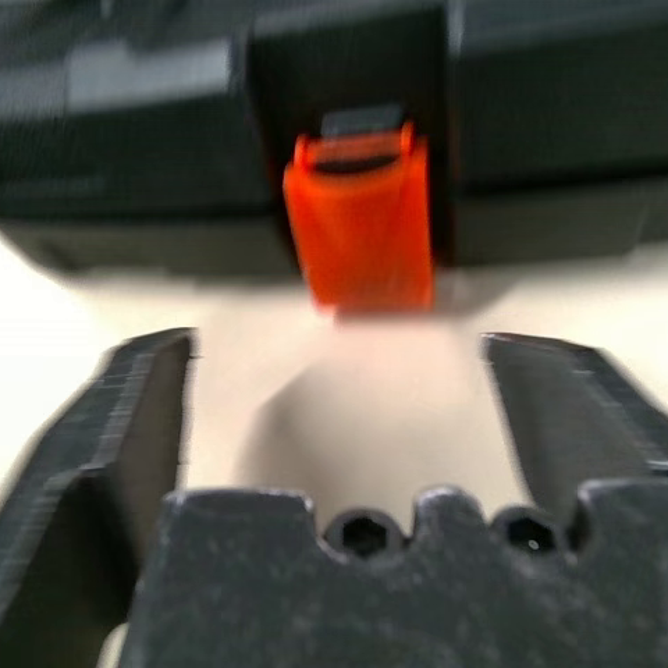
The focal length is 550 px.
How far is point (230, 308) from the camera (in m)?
0.144
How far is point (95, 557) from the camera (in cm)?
6.4
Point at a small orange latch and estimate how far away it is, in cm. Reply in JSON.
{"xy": [355, 188], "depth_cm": 9.9}
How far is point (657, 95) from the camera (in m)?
0.083
